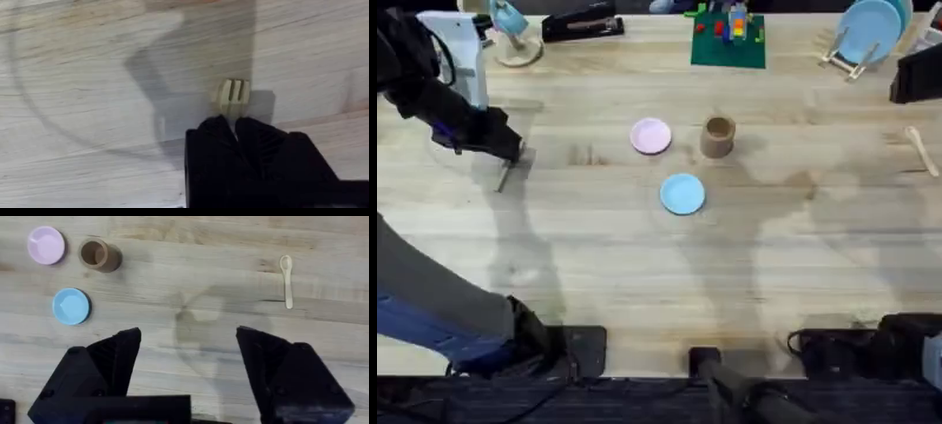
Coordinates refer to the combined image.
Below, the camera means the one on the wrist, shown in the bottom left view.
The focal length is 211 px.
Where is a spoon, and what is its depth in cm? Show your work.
Position in the image: (286, 279)
Edges: (285, 255), (290, 308)
Apparent span = √((290 − 285)² + (308 − 255)²) = 53 px
True span ≈ 11.2 cm
Depth = focal length × true span ÷ apparent span = 211 × 11.2 ÷ 53 = 44.6 cm
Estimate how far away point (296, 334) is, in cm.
45.3
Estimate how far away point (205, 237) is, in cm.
44.2
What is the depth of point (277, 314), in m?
0.45
